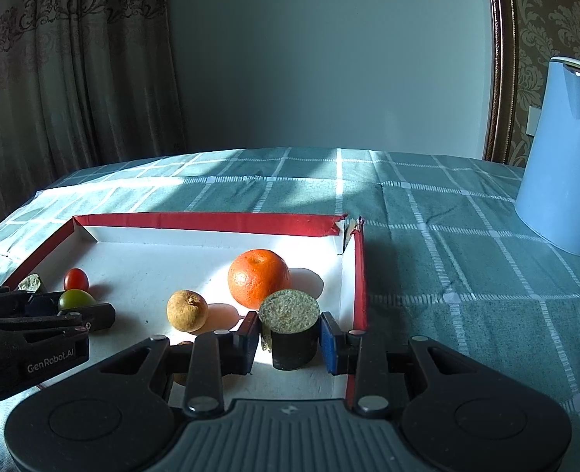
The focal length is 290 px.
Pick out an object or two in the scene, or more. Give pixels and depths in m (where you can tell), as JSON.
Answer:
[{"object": "light blue kettle", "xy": [562, 153]}, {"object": "wall", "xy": [359, 278], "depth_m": 0.176}, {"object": "teal checked tablecloth", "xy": [465, 262], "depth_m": 0.229}]

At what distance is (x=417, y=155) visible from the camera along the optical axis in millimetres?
491

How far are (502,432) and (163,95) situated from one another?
1.397 m

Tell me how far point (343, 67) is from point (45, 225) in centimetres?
94.9

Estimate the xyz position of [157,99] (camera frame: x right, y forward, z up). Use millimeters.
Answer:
(-579, 1083, 608)

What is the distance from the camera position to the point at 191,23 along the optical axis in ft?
3.060

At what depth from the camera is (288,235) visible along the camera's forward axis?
0.248 meters

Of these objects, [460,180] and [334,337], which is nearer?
[334,337]

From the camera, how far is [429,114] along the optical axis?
2.669 feet

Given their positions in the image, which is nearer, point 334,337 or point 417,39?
point 334,337

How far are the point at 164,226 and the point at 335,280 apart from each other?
0.559ft

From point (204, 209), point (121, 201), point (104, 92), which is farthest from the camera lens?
point (104, 92)

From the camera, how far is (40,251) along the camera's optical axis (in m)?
0.231

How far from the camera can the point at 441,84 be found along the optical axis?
0.743m

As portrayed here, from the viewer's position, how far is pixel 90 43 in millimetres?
650

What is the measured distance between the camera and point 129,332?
0.182 meters

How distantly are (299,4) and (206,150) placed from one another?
0.750 meters

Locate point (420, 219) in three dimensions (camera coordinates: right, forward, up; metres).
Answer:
(0.142, 0.293, 0.020)
